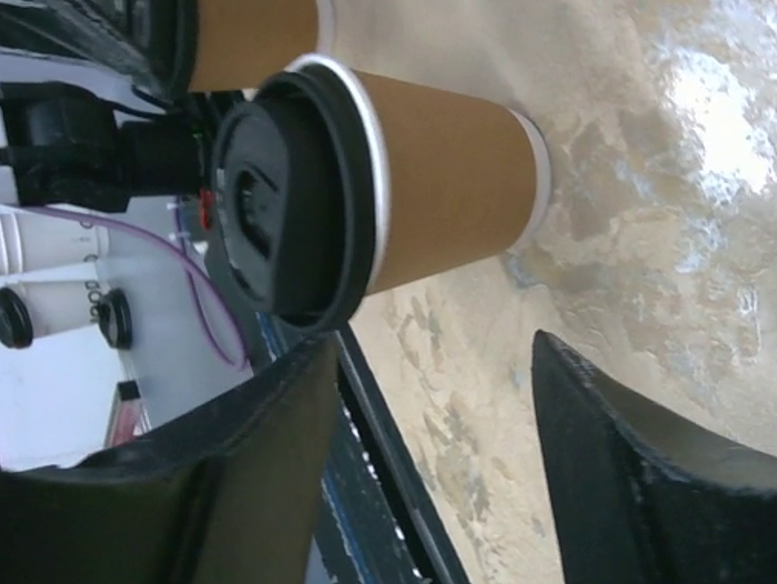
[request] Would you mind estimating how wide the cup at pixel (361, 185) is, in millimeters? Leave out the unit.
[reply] 79
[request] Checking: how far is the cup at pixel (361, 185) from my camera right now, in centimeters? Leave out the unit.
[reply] 17.4
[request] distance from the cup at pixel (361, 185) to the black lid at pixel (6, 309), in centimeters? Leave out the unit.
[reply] 86.0
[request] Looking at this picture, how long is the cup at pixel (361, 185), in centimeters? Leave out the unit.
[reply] 11.9
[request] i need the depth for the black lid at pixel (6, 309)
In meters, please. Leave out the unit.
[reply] 0.817
